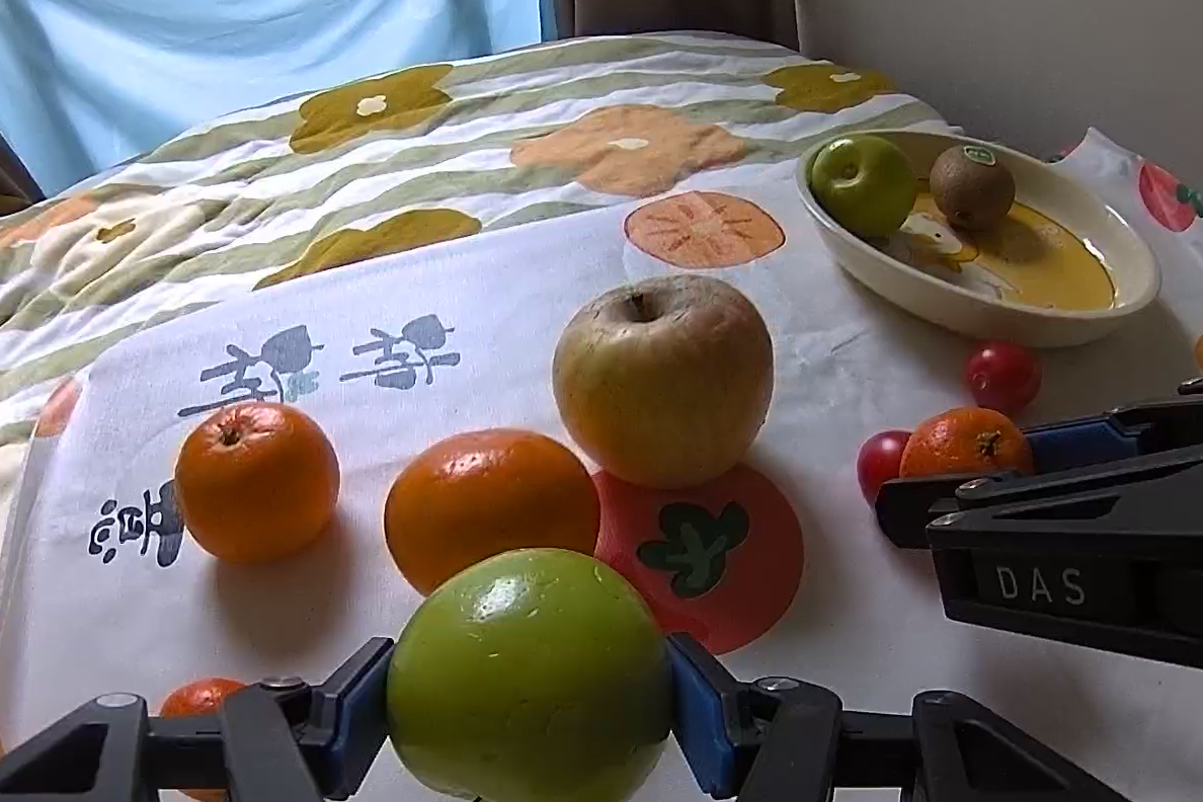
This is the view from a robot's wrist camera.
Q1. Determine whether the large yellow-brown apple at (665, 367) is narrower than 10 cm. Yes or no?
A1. Yes.

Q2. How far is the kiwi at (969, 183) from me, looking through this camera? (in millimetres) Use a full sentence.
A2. The estimated depth of the kiwi at (969, 183) from the camera is 324 mm.

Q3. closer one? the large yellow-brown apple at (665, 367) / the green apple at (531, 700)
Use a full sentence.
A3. Checking the large yellow-brown apple at (665, 367) against the green apple at (531, 700), the one with less depth is the green apple.

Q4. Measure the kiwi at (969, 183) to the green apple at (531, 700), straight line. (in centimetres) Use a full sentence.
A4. The kiwi at (969, 183) and the green apple at (531, 700) sit about 36.5 cm from each other.

